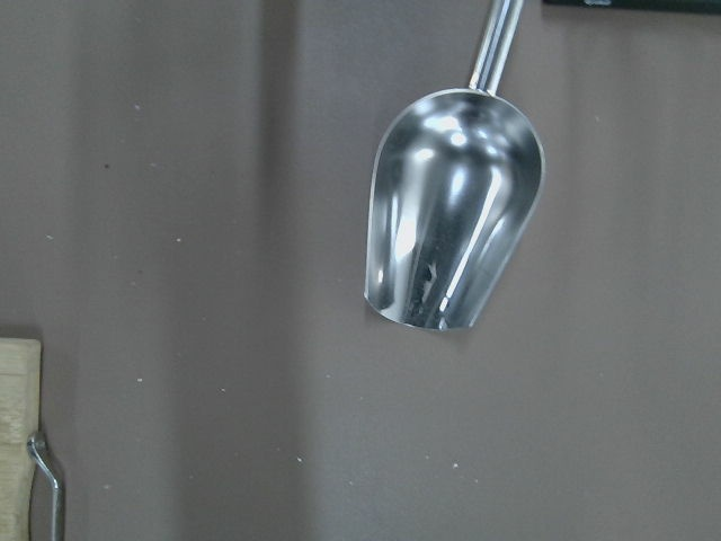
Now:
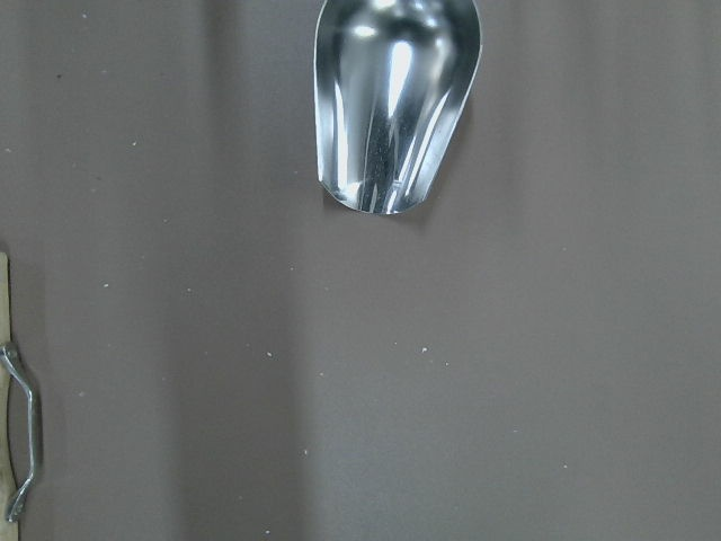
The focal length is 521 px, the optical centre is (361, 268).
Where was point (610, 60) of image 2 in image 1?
[661, 191]
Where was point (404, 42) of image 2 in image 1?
[465, 167]
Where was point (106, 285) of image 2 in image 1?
[139, 380]
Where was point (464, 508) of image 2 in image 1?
out of view
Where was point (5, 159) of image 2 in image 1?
[45, 244]
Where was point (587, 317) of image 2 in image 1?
[620, 445]
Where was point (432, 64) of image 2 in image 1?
[490, 191]
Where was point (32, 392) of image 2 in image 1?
[57, 482]
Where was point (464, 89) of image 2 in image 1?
[519, 220]
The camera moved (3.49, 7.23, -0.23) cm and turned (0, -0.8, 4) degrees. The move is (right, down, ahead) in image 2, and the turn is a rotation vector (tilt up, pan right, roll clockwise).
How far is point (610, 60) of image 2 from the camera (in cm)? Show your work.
In image 1: (661, 191)
Lens distortion: small
Corrected for the turn = (661, 191) rotated by (0, 0.8, -4) degrees = (665, 169)
Shift in y = 169 - 60 = 109 px
Pixels from centre = 169 - 268 = -99 px
Depth = (focal length × move down - pixels from centre × move ahead) / shift = (521 × 7.23 - (-99) × (-0.23)) / 109 = (3766.83 - 22.77) / 109 = 3744.06 / 109 = 34.3 cm
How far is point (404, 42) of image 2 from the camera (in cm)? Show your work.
In image 1: (465, 167)
Lens distortion: small
Corrected for the turn = (465, 167) rotated by (0, 0.8, -4) degrees = (465, 159)
Shift in y = 159 - 42 = 117 px
Pixels from centre = 159 - 268 = -109 px
Depth = (focal length × move down - pixels from centre × move ahead) / shift = (521 × 7.23 - (-109) × (-0.23)) / 117 = (3766.83 - 25.07) / 117 = 3741.76 / 117 = 32.0 cm
